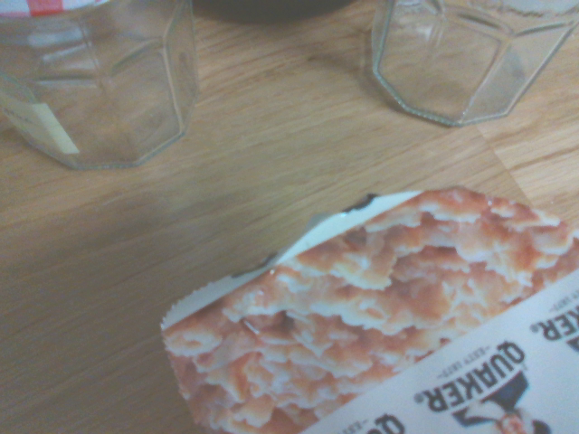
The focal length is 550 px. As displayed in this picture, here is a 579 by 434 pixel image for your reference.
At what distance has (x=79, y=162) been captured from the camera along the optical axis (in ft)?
0.718

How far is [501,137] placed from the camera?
9.58 inches

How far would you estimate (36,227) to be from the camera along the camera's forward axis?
21.1 centimetres

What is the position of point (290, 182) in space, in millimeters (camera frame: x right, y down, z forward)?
(0, -12, 227)

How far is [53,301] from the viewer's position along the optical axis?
0.200 metres

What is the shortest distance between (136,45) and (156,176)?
0.058 m

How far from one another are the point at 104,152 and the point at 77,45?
0.055 m

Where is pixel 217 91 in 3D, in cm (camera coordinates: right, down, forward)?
(-3.3, -5.4, 24.8)

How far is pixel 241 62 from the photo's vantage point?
0.846 ft

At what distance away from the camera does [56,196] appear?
0.217 m

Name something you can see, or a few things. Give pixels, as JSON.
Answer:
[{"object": "tan printed lid", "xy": [380, 299]}]

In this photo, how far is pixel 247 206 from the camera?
0.221 meters

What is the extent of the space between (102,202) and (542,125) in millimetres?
192

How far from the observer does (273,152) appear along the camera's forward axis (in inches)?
9.21

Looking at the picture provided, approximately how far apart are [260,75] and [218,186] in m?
0.063

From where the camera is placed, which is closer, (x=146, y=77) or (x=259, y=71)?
(x=146, y=77)

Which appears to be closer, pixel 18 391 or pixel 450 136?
pixel 18 391

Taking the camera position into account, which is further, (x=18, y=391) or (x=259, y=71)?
(x=259, y=71)
